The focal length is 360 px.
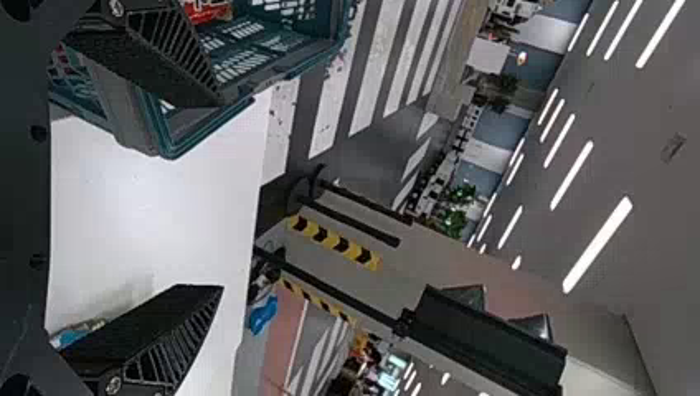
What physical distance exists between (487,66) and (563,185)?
3503 mm

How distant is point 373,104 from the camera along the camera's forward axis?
3.666m

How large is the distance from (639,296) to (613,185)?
179.6 cm

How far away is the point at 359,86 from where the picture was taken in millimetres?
3108

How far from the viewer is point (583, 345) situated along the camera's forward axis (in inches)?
96.00

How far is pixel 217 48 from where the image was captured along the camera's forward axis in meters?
0.403

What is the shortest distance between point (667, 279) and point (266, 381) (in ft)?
13.599

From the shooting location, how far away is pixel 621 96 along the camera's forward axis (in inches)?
205.02

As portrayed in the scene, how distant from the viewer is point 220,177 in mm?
611

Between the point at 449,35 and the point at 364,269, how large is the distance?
455.5cm

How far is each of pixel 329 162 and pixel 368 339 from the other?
8.838 m

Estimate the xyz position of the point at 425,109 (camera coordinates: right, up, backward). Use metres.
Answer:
(1.347, 1.561, -6.437)

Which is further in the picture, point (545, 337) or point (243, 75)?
point (545, 337)

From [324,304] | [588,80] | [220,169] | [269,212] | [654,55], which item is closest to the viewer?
[220,169]

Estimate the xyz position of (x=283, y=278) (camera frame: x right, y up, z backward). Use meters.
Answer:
(-0.586, -0.716, -3.132)

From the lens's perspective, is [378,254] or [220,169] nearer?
[220,169]

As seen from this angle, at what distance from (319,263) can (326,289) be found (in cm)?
102.7

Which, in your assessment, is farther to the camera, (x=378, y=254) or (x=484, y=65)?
(x=484, y=65)

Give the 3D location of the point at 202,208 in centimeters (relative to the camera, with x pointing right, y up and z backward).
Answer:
(-24.9, -2.1, -60.2)

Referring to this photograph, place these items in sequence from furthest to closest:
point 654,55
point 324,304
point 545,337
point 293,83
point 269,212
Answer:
1. point 654,55
2. point 324,304
3. point 269,212
4. point 293,83
5. point 545,337

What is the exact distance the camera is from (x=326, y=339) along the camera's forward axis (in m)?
6.821

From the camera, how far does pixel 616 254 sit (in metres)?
3.350

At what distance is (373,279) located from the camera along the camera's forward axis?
9.093 ft
